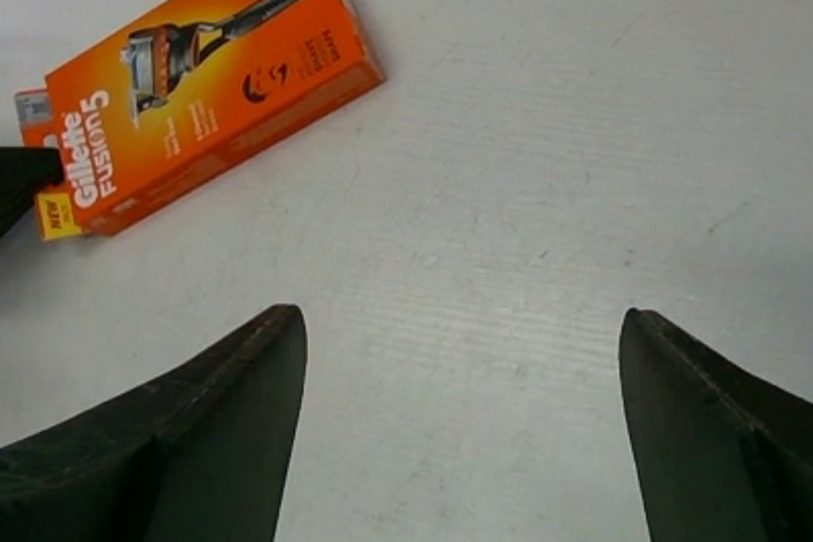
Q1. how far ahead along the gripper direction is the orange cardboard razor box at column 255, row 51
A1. About 23.9 cm, forward only.

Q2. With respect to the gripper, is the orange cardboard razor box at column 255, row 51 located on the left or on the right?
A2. Hmm, left.

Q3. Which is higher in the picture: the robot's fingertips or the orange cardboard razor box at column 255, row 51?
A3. In the picture, the orange cardboard razor box at column 255, row 51 appears higher than the robot's fingertips.

